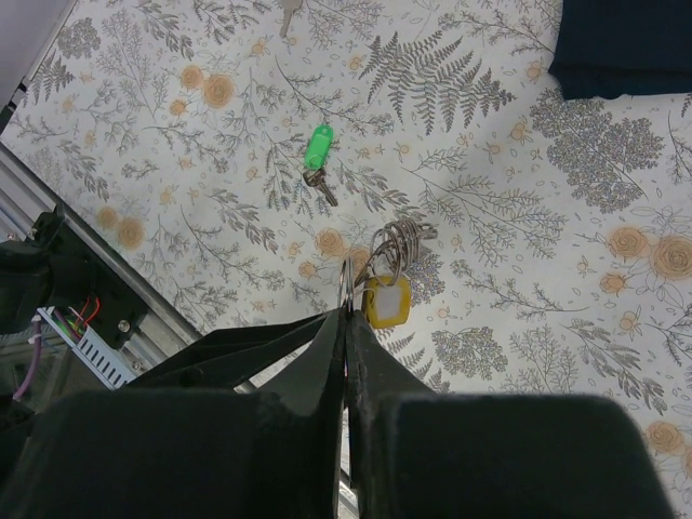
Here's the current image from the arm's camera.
Compute the norm of the vector from the spot at column 196, row 178 to the spot at column 147, row 258. (in cm) -> 11.5 centimeters
Compute the norm of the vector from the spot at column 226, row 438 to the spot at column 421, row 32. (in cm) -> 47.4 centimeters
Compute the norm of the vector from the spot at column 630, row 377 to the spot at column 57, row 191. (in cm) -> 68.5 centimeters
Tell me how far into the scene the spot at column 196, row 178 sits, measured from the camera. (in cm) -> 49.2 centimeters
Work out how far the spot at column 226, row 438 is from the camera's viewpoint. (in cm) -> 3.2 centimeters
How far is the spot at column 66, row 76 from me, looking through this camera? (in cm) -> 54.1 centimeters
what is distance of the spot at column 421, row 32 to the camera
(in cm) -> 42.7 centimeters
Can you tell if the spot at column 147, row 258 is more than 32 centimeters away from the camera? Write 1 for yes and 0 for no. -> 1
